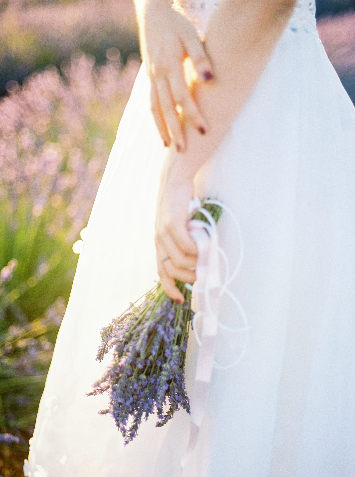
The z-distance from the camera to the bouquet wrapped stem bundle is 59cm.
The object referred to as the bouquet wrapped stem bundle is roughly 29cm long.
Measured across, the bouquet wrapped stem bundle comes to 10cm.
